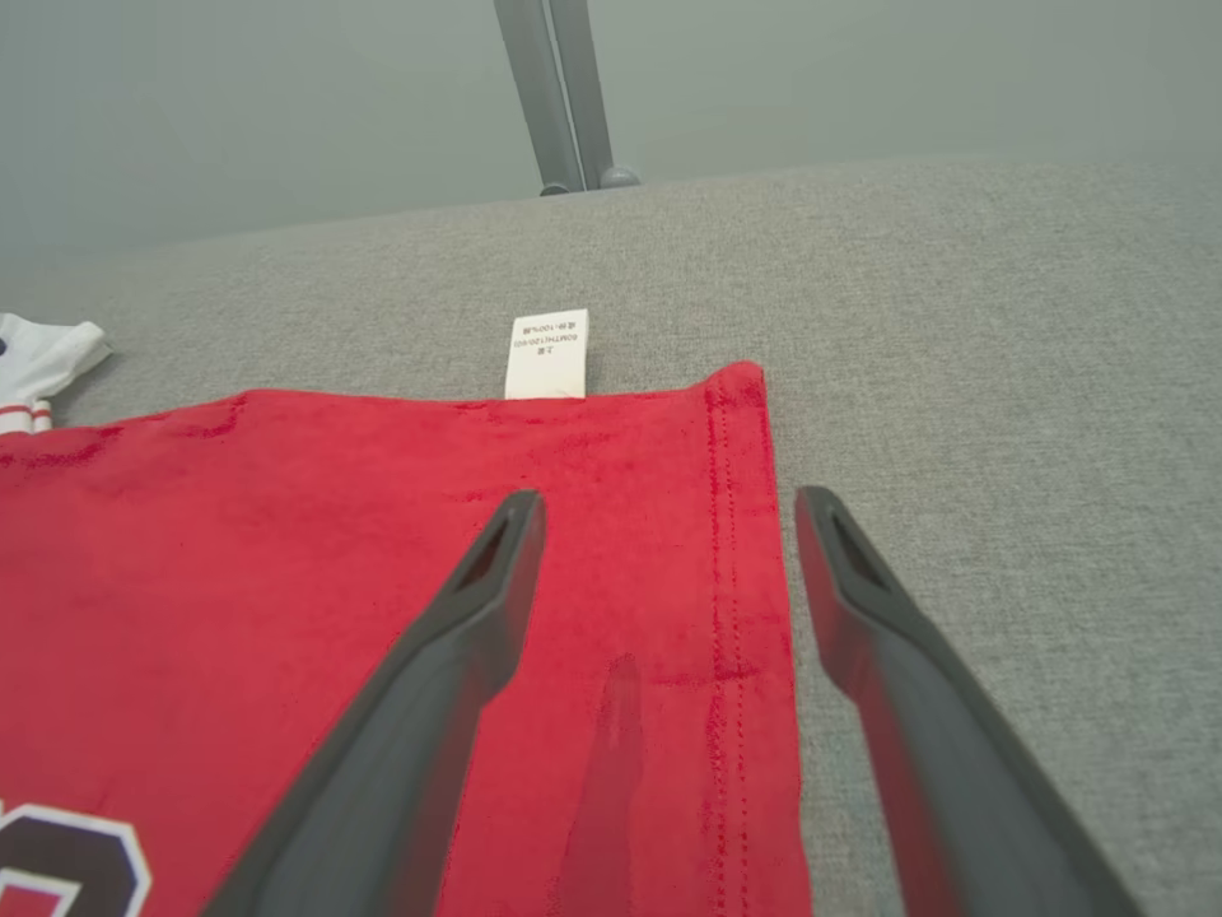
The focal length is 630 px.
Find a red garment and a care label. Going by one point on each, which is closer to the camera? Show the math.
Red garment: at (178, 564), depth ≈ 18.3 cm
Care label: at (546, 335), depth ≈ 22.2 cm
Comparison: 18.3 < 22.2
Closer to the camera: red garment
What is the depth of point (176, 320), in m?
0.276
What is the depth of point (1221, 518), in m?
0.160
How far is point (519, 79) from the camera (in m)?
0.517
